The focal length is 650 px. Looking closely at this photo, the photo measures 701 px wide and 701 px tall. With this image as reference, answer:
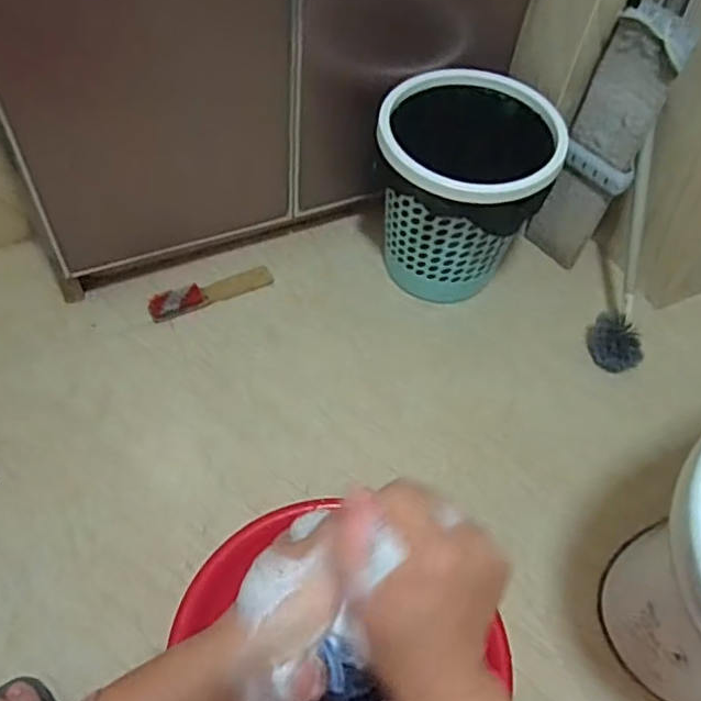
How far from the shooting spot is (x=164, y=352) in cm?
102.8

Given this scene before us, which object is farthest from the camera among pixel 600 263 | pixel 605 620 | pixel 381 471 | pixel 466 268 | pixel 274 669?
pixel 600 263

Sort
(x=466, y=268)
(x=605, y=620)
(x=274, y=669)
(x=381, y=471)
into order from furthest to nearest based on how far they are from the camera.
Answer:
(x=466, y=268) → (x=381, y=471) → (x=605, y=620) → (x=274, y=669)

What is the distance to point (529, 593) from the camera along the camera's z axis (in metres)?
0.837

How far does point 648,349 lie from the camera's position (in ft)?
3.651

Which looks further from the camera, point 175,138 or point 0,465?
point 175,138

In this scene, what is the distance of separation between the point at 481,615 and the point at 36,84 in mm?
821

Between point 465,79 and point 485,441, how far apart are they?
0.539 metres

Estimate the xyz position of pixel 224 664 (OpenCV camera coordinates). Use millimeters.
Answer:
(-61, 152, 297)

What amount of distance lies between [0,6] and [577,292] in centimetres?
90.9

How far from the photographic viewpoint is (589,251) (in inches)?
47.22

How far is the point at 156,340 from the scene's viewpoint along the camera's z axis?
3.422ft

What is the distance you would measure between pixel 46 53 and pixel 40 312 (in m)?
0.387

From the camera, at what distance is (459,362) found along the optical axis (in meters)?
1.058

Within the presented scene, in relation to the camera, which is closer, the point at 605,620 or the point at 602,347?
the point at 605,620

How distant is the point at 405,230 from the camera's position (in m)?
1.023

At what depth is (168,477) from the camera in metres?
0.915

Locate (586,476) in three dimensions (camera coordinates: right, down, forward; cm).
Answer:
(35.1, 19.3, 96.0)

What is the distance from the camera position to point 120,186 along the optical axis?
994 mm

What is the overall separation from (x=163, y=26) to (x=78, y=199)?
0.260 m

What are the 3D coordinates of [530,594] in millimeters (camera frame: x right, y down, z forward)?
(238, 328, 836)

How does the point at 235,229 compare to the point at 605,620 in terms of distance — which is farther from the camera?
the point at 235,229

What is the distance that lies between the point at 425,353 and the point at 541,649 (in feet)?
1.559
